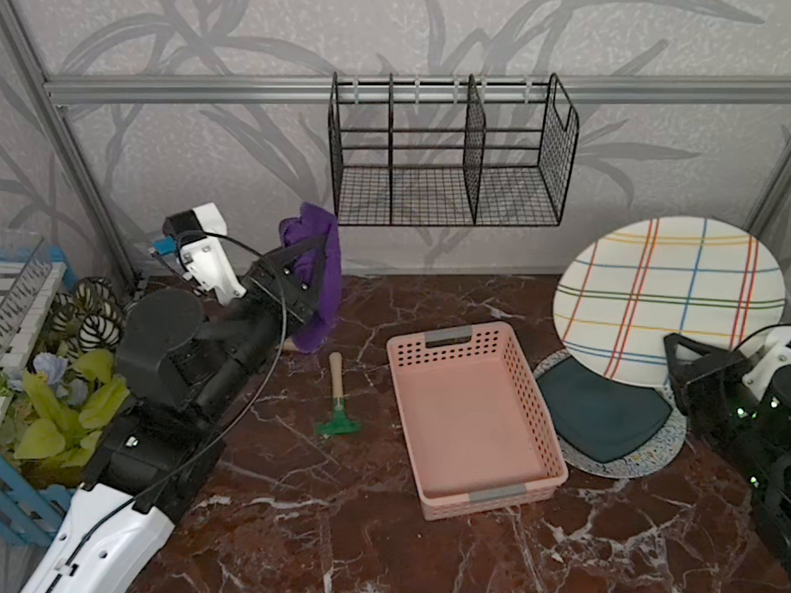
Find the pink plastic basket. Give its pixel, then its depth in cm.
(475, 411), 102.2 cm
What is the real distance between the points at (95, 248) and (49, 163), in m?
0.18
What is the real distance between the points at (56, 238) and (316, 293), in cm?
67.7
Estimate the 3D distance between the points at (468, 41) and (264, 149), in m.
0.37
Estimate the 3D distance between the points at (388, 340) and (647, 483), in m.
0.45
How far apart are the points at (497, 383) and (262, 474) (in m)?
0.41
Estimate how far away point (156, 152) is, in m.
1.06
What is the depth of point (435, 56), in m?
0.95
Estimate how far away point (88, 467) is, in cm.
47.1
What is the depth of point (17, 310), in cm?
73.1
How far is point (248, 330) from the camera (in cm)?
53.9
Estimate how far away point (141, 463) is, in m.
0.48
